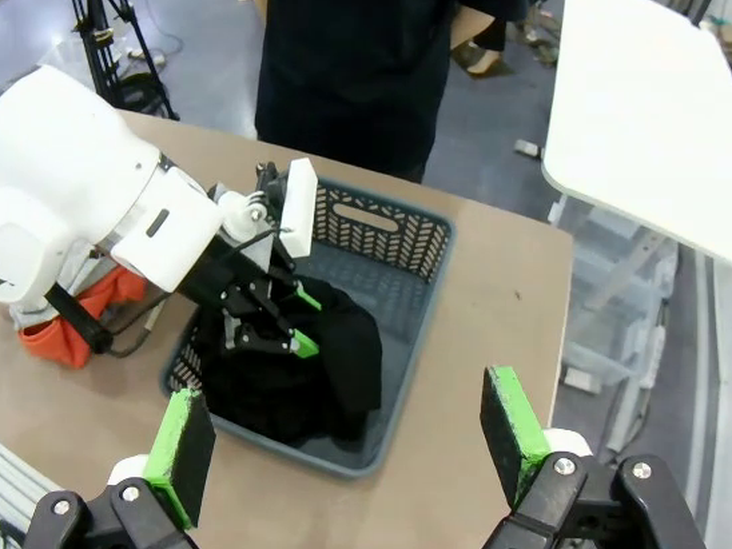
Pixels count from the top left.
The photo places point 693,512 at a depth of one hundred twenty-one centimetres.
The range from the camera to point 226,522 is forty-seven centimetres.
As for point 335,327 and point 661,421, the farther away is point 661,421.
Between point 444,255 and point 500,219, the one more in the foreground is point 444,255.
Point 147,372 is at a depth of fifty-five centimetres.
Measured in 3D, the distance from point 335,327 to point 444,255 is fourteen centimetres.
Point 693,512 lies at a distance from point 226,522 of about one hundred fifty-three centimetres.
